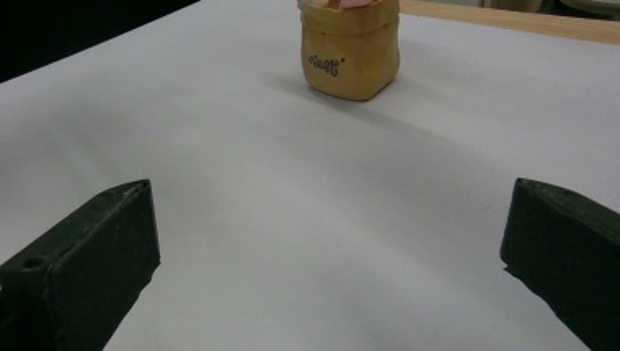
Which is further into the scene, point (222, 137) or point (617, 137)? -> point (222, 137)
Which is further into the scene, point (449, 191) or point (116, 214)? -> point (449, 191)
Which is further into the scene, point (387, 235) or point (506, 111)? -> point (506, 111)
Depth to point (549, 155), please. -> roughly 22.1 centimeters
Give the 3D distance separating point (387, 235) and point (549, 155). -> roughly 11.5 centimeters
